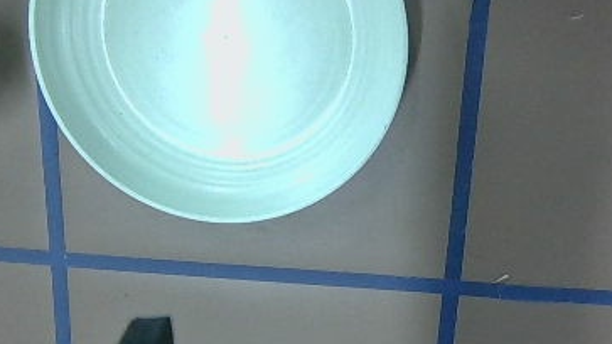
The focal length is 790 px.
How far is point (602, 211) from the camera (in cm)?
45.3
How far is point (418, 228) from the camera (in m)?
0.46
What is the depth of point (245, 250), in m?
0.47
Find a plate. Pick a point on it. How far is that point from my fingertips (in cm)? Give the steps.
Where the fingertips would meet: at (411, 330), depth ~ 15.9 cm
Plate: at (218, 27), depth ~ 42.7 cm
Forward = object depth - fingertip depth = 42.7 - 15.9 = 26.8 cm
Right of the fingertips ~ -8.5 cm
Down from the fingertips ~ -9.9 cm
Straight-line distance = sqrt(forward**2 + right**2 + down**2) = sqrt(26.8**2 + (-8.5)**2 + (-9.9)**2) = 29.8 cm
